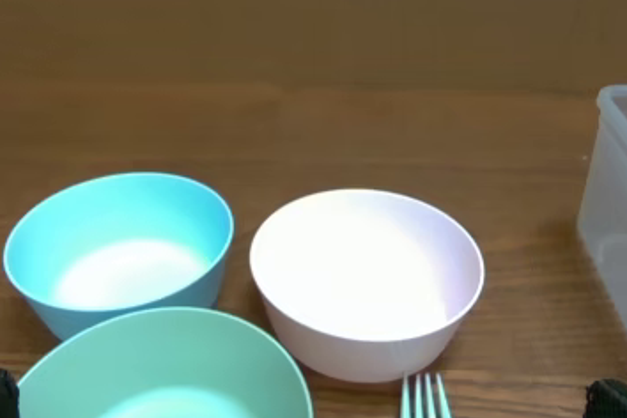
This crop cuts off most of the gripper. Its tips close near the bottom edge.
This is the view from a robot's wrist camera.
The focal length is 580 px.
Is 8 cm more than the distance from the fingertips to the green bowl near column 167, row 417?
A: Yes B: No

B

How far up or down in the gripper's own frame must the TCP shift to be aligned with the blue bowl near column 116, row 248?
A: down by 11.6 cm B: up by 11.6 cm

A

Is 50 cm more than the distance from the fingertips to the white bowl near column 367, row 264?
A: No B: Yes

B

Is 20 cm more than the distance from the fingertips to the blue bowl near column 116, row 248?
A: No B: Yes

A

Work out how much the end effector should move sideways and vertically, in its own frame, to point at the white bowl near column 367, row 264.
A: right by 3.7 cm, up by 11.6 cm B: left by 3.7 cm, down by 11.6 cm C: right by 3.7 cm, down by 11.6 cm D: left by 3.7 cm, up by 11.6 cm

C

